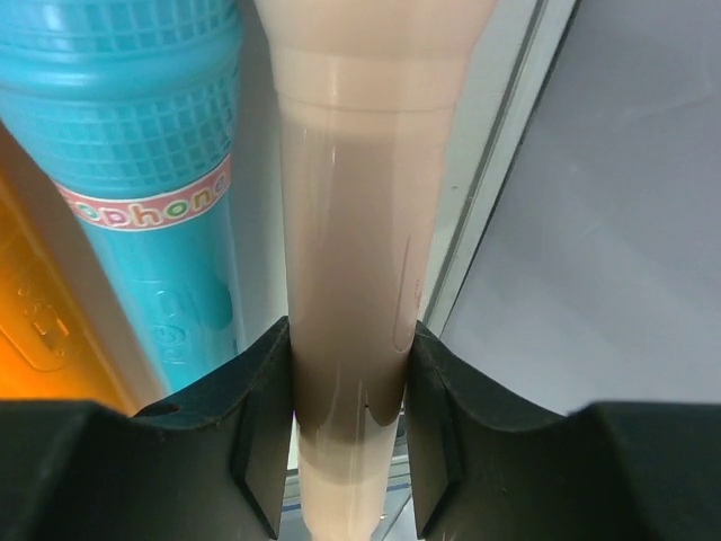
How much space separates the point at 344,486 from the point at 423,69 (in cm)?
11.9

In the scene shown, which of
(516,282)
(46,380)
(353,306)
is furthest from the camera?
(516,282)

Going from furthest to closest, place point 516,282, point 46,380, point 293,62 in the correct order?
point 516,282
point 46,380
point 293,62

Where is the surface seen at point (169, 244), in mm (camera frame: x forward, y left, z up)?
(92, 39, 5)

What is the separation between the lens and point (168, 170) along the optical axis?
0.08m

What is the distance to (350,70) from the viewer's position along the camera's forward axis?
0.229ft

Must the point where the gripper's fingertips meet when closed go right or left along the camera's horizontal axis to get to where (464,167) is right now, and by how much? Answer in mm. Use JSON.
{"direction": "right", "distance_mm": 38}

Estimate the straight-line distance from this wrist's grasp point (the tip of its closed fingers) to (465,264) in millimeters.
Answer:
66

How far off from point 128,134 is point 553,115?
134 mm

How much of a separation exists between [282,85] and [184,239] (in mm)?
38

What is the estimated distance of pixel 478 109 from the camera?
0.428 feet

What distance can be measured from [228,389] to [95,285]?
8.2 centimetres

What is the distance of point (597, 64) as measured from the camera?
0.14 meters

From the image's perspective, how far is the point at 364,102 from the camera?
73mm

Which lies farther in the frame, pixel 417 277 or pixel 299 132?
pixel 417 277

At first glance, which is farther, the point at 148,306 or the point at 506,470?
the point at 148,306

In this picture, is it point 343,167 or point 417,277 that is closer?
point 343,167

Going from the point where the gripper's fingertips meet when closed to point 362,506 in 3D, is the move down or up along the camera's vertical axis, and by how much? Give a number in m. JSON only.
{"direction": "down", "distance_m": 0.059}

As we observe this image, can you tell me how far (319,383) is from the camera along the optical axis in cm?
11.4

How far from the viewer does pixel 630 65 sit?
0.439 feet

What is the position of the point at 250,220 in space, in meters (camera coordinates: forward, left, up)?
(0.139, 0.034, 0.015)

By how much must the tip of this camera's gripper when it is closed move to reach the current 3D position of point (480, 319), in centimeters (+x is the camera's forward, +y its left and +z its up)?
(8.2, -6.7, -0.8)

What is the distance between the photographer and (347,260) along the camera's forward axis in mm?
92

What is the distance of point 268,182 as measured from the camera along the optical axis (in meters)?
0.13

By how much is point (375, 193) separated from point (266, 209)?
0.204 feet

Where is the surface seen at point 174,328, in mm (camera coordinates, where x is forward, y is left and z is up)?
(111, 46, -15)

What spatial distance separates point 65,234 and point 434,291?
5.37 inches
